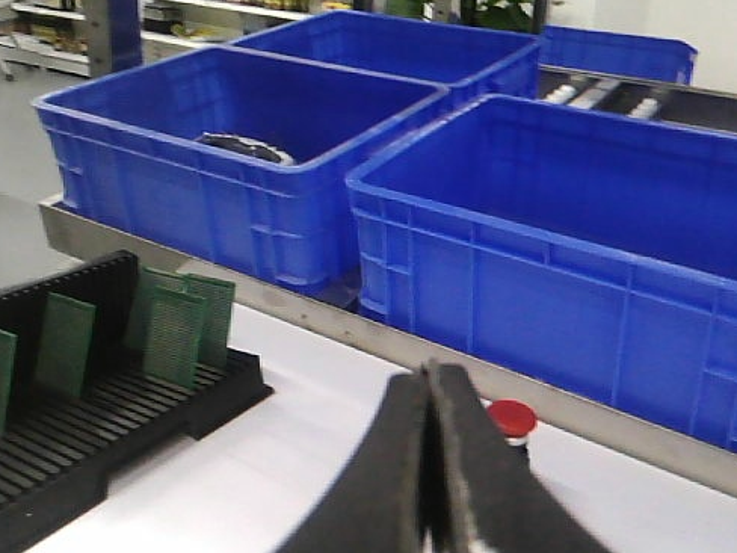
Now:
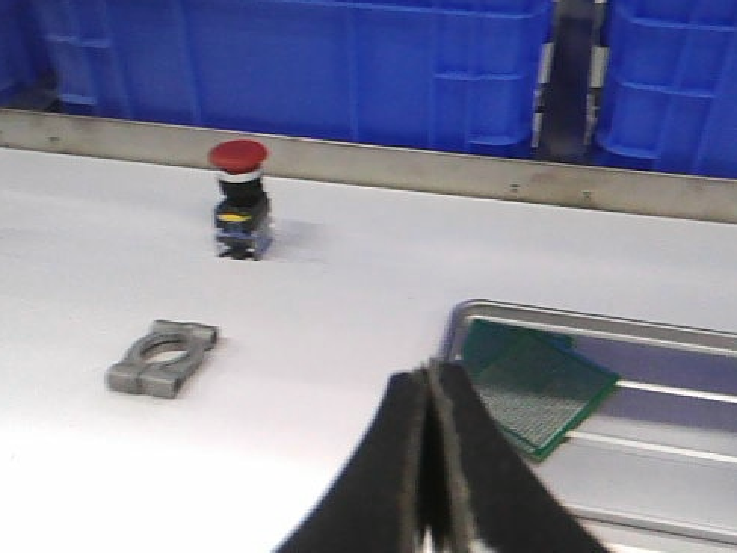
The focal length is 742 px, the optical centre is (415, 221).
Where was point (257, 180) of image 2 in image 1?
[524, 445]
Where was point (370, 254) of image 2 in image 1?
[612, 540]
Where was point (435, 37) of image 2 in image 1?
[711, 335]
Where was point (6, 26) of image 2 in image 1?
[330, 233]
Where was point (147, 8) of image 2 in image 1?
[447, 252]
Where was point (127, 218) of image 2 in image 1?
hidden
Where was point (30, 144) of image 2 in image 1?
[326, 332]
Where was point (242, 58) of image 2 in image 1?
[519, 308]
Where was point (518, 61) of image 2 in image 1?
out of view
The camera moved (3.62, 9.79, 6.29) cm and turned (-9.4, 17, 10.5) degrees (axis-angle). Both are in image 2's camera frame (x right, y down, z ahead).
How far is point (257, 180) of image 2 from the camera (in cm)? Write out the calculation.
Match in image 1: (524, 445)
Lens distortion: small
With the camera's turn undone = (524, 445) rotated by (9.4, -17, -10.5) degrees = (330, 314)
Shift in y = 314 − 180 = 134 px
Pixels from centre = 314 − 221 = 93 px
Depth = (focal length × move down − pixels from centre × move ahead) ÷ shift = (742 × 9.79 − 93 × 6.29) ÷ 134 = (7264.18 − 584.97) ÷ 134 = 6679.21 ÷ 134 = 49.8 cm
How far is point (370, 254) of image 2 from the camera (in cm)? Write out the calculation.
Match in image 1: (612, 540)
Lens distortion: small
With the camera's turn undone = (612, 540) rotated by (9.4, -17, -10.5) degrees = (423, 377)
Shift in y = 377 − 254 = 123 px
Pixels from centre = 377 − 221 = 156 px
Depth = (focal length × move down − pixels from centre × move ahead) ÷ shift = (742 × 9.79 − 156 × 6.29) ÷ 123 = (7264.18 − 981.24) ÷ 123 = 6282.94 ÷ 123 = 51.1 cm
